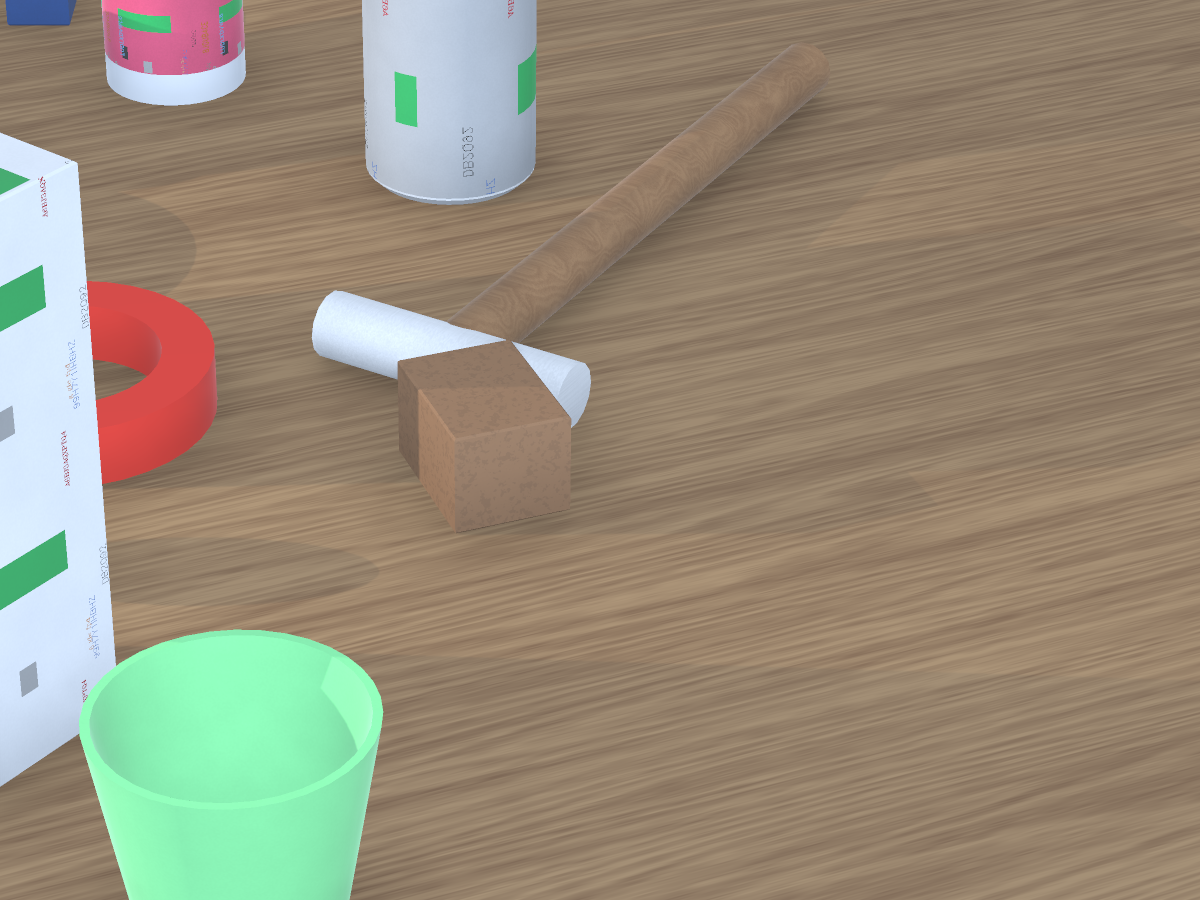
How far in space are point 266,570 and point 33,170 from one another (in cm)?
22.9

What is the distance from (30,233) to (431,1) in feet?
1.33

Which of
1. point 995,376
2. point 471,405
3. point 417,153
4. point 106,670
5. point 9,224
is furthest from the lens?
point 417,153

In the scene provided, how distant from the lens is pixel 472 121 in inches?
54.09

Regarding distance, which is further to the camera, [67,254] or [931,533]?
[931,533]

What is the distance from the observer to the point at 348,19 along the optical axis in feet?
5.12

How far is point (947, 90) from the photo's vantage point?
1.50 m

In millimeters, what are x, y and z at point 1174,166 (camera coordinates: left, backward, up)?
(-254, -1439, 125)

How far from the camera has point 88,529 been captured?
3.411 feet

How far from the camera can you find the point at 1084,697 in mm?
1098

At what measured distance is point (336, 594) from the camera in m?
1.14

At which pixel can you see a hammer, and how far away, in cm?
[578,243], 131.8 cm

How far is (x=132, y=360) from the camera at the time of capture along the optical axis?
4.175 feet

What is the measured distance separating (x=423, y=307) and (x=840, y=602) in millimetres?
260

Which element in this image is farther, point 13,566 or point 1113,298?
point 1113,298

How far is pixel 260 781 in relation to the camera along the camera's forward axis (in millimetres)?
1003

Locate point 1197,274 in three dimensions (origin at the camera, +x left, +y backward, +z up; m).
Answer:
(-0.249, -1.354, 0.073)

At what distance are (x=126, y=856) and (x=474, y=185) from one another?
0.51 metres
